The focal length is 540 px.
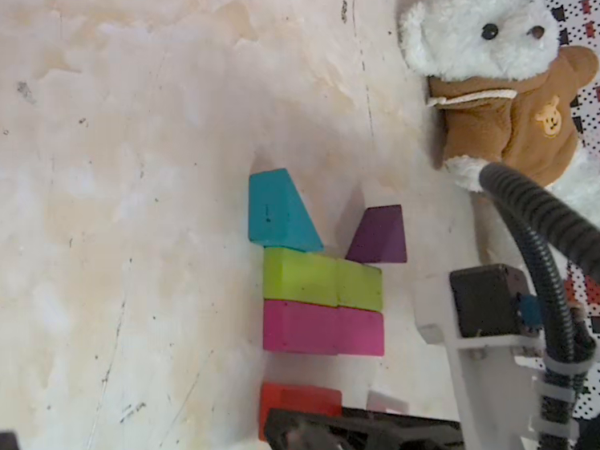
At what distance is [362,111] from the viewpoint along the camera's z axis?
1.565ft

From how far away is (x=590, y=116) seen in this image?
0.779 m

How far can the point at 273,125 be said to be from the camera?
1.225ft

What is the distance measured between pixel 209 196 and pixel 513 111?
35.7 centimetres

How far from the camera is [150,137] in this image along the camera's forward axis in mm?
282

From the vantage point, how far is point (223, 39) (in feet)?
1.106

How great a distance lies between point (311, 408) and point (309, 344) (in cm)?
3.4

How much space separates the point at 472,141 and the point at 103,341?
41.2 cm

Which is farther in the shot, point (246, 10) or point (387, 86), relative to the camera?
point (387, 86)

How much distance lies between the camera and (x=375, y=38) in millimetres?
508

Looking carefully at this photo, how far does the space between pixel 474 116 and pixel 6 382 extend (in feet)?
1.570

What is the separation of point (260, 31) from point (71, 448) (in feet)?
0.876

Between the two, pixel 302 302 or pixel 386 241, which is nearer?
pixel 302 302

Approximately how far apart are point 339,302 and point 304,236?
7.0 centimetres

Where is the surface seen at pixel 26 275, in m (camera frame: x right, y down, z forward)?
(-0.118, 0.022, 0.219)

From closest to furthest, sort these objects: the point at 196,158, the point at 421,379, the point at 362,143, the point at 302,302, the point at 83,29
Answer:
1. the point at 83,29
2. the point at 196,158
3. the point at 302,302
4. the point at 362,143
5. the point at 421,379

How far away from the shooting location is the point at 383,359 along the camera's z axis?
46.2cm

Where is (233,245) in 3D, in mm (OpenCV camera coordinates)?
(-41, 11, 332)

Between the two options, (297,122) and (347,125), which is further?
(347,125)

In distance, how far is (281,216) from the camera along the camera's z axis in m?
0.332

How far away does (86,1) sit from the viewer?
25.1 centimetres

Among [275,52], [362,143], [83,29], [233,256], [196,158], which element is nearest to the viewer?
[83,29]

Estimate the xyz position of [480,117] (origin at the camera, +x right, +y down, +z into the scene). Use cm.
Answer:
(16.0, -9.8, 56.4)
